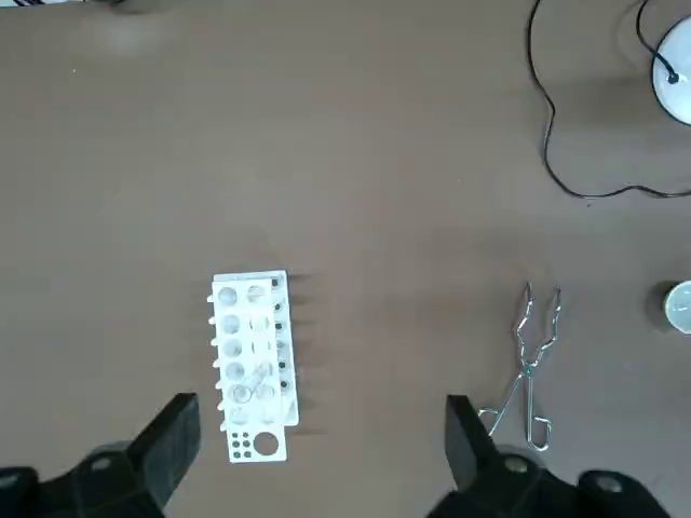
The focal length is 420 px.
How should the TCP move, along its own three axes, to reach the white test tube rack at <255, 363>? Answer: Left 0.106 m, then down 0.107 m, then forward 0.325 m
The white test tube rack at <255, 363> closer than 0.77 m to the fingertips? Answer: Yes
